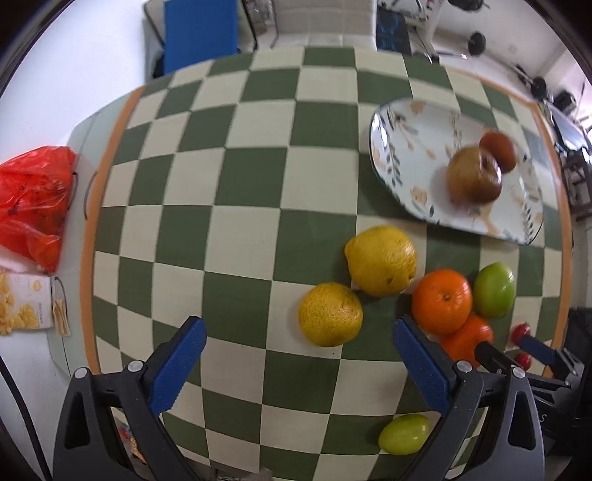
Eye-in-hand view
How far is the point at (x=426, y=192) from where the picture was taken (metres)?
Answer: 0.205
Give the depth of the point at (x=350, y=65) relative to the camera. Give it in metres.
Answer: 0.236
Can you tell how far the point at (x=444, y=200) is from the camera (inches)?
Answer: 7.9
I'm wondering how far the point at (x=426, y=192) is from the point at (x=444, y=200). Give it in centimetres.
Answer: 2.4
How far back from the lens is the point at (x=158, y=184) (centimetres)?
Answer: 25.1
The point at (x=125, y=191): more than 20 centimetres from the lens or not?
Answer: Yes.
